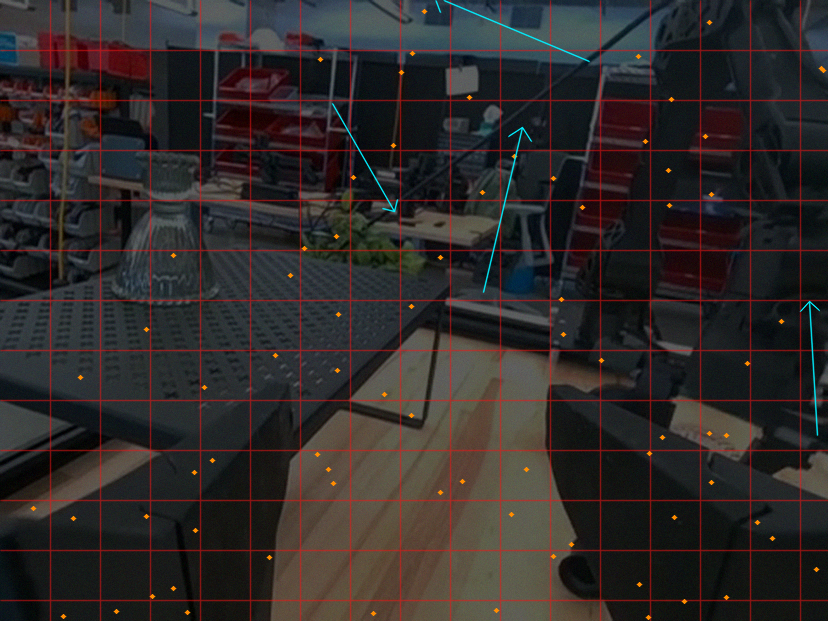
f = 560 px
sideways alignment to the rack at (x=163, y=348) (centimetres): 12 to the left
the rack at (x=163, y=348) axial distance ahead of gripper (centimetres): 17
